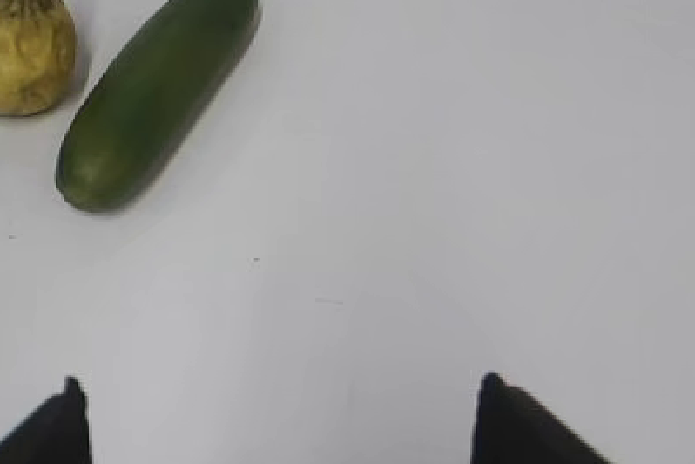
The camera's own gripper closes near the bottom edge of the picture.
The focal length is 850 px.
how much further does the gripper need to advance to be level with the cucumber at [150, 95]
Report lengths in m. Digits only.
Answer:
0.310
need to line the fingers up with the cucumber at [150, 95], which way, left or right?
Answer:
left
